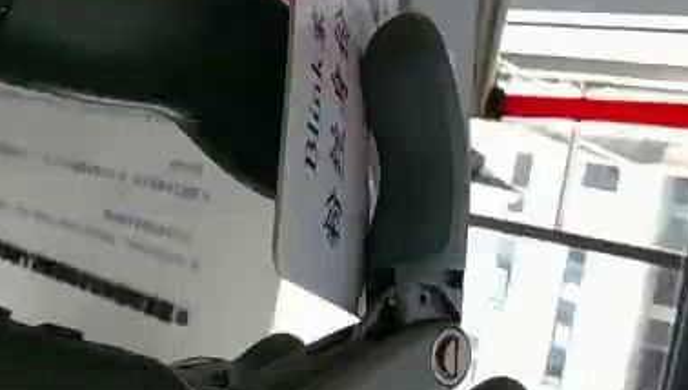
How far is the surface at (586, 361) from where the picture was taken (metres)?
3.69
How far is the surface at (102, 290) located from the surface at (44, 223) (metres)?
0.54
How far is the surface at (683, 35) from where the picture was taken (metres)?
3.57
